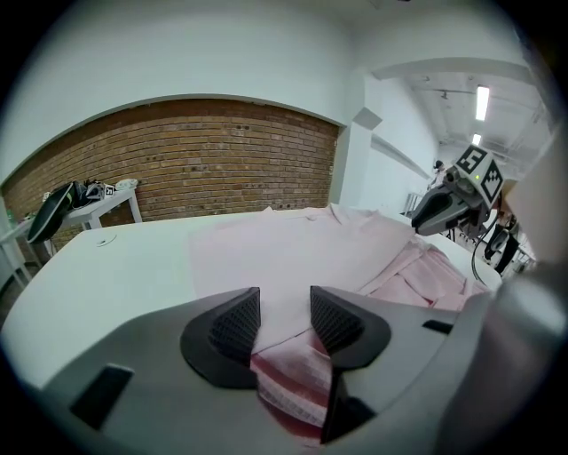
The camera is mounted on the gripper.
Operator: hey which is further back, point <214, 180> or point <168, 291>
Robot: Point <214, 180>
Operator: Which is at a greater distance from the camera, point <254, 192> or point <214, 135>?
Robot: Point <254, 192>
Operator: How far away from the viewer does point <317, 299> sit? Report lengths in centimeters.
Robot: 8.6 centimetres
Operator: Which sits in front relative to the camera, point <384, 187> or point <201, 171>?
Robot: Point <201, 171>
Operator: How far apart, point to point, are point <214, 135> and point <317, 299>? Report lengths in centimeters.
Robot: 128.2 centimetres
